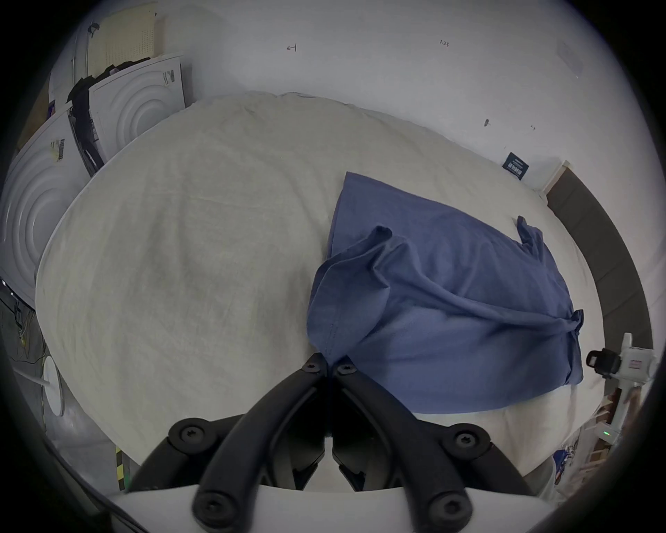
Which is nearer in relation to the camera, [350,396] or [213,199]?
[350,396]

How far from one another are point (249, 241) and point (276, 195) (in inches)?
3.30

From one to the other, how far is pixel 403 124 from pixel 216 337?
872 mm

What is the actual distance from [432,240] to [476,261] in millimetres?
83

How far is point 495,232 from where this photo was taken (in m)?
0.30

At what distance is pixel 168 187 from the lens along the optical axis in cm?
23.6

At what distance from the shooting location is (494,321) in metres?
0.20

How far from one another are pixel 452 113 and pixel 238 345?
1.13 meters

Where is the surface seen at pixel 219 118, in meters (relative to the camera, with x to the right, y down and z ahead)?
(-0.341, -0.445, 0.412)

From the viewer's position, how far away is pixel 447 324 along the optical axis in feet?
0.61

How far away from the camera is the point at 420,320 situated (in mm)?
178

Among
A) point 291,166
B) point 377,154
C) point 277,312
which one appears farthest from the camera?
point 377,154

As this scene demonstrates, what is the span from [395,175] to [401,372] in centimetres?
32.6

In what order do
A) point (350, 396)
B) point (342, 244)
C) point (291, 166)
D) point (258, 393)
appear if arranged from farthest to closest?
point (291, 166), point (342, 244), point (258, 393), point (350, 396)

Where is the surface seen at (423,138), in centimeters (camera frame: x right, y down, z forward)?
(31.7, -45.4, 55.1)

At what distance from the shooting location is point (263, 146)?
0.32m

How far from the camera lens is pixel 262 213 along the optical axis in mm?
230

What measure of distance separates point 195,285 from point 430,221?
321mm

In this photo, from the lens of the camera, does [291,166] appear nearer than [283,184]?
No

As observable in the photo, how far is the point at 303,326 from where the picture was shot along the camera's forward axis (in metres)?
0.17

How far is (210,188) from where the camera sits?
24.3 centimetres

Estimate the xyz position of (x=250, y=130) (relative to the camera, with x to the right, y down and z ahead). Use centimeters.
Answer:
(-19.1, -31.6, 36.1)

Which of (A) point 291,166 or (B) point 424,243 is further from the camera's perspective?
(A) point 291,166
